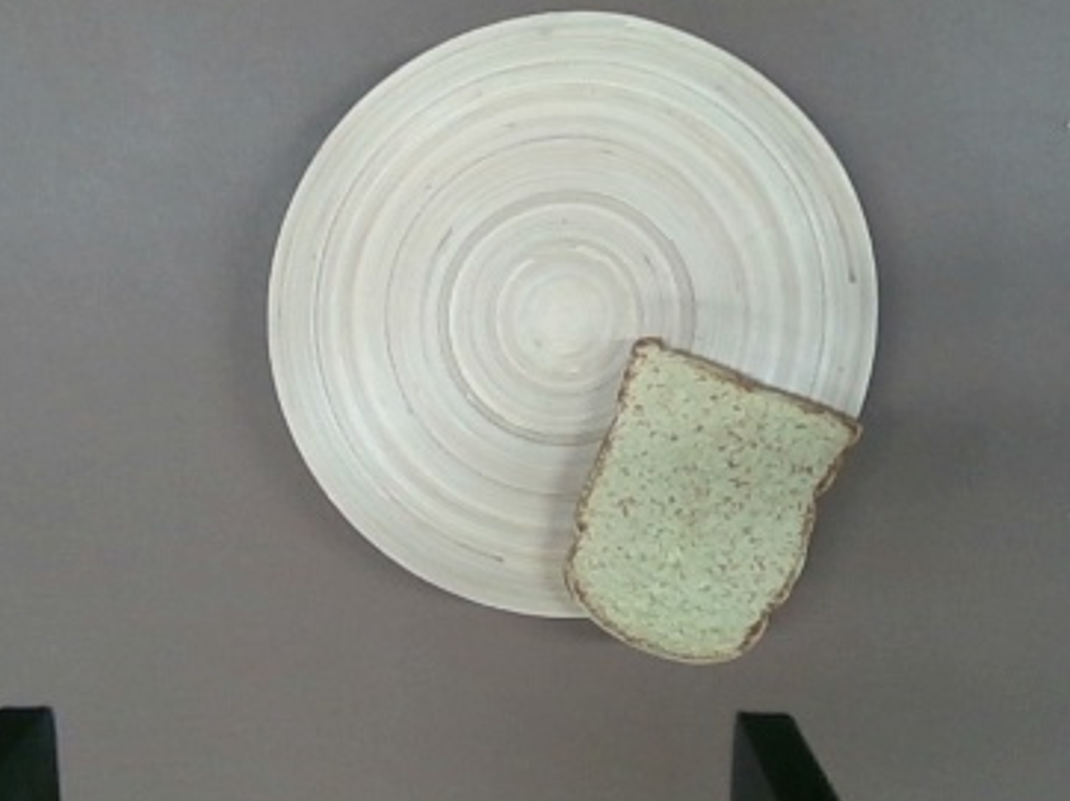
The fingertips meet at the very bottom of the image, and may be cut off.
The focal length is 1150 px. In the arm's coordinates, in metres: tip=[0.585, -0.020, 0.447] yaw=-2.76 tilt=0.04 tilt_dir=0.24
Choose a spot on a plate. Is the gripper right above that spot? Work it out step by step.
Plate: at (518, 258)
Spot straight below the gripper: (482, 395)
Offset right in the picture ≈ 0.021 m
Offset up in the picture ≈ 0.070 m
Picture right, in the arm's axes = (cos(yaw), sin(yaw)) = (cos(-2.76), sin(-2.76)) = (-0.928, -0.372)
Picture up, in the arm's axes = (-sin(yaw), cos(yaw)) = (0.372, -0.928)
Move = offset right × picture right + offset up × picture up = 0.021 × (-0.928, -0.372) + 0.070 × (0.372, -0.928) = (0.007, -0.073) m
Target = tip + move = (0.585, -0.020) + (0.007, -0.073) = (0.592, -0.093) m
Distance to move = √(0.007² + (-0.073)²) = 0.073 m
Lined up (within 0.02 m)? 0.073 ≥ 0.02, so no
